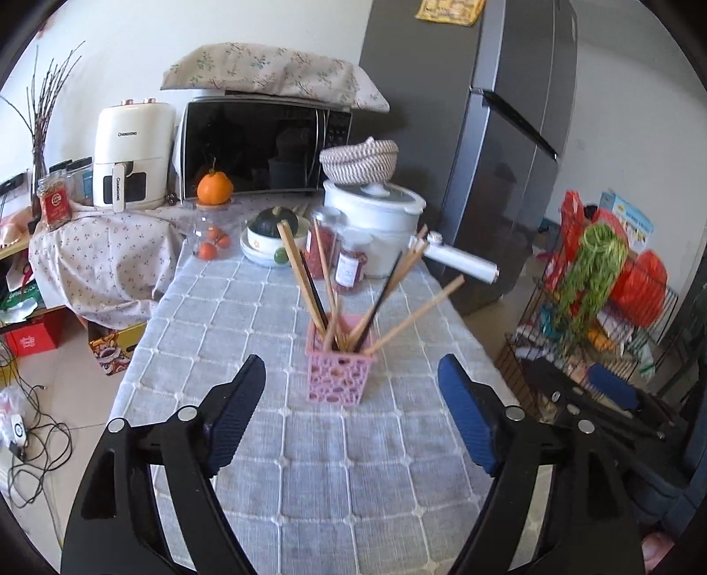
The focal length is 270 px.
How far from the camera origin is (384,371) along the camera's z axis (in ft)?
1.325

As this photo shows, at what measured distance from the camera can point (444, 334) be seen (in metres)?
0.500

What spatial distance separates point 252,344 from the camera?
0.400m

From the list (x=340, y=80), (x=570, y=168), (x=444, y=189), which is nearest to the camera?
(x=340, y=80)

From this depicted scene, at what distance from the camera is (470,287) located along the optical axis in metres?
0.966

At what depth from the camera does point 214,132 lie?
506 mm

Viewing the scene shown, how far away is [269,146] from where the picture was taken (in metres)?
0.607

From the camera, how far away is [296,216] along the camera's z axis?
0.614 meters

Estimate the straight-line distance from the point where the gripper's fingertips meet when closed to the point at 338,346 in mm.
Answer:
213

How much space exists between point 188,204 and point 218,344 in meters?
0.444

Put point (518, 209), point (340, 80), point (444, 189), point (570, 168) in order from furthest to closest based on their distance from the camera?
point (570, 168) > point (518, 209) > point (444, 189) > point (340, 80)

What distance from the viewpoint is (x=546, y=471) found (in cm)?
24.7

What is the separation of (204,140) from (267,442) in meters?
0.629

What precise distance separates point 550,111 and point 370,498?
4.205 feet

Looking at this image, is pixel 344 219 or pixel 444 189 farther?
pixel 444 189

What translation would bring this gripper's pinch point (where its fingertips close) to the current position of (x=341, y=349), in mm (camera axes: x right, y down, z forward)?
(-14, 41, 209)

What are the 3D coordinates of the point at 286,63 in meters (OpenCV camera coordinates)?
(-0.160, -0.544, 0.473)

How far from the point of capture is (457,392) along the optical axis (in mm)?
100

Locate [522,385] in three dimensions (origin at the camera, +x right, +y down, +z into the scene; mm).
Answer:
(432, 246, 568)

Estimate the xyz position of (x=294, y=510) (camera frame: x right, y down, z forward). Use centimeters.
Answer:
(-6.0, 22.7, 20.7)

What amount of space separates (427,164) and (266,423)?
2.488ft

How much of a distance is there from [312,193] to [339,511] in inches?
30.26

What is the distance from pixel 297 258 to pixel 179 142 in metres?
0.512

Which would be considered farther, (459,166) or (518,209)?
(518,209)

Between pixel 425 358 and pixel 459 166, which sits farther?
pixel 459 166

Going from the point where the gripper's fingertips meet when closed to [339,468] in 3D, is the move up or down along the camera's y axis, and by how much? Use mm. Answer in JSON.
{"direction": "down", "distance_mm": 168}

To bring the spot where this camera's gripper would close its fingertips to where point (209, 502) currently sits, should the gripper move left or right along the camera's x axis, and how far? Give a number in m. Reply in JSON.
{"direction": "left", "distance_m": 0.035}
